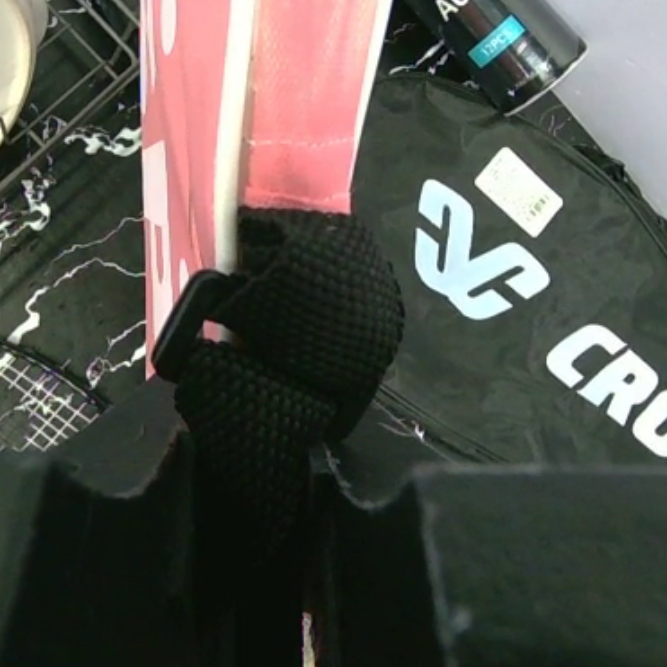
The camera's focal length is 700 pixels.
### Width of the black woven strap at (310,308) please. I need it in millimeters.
28 millimeters

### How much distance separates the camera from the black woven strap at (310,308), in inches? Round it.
3 inches

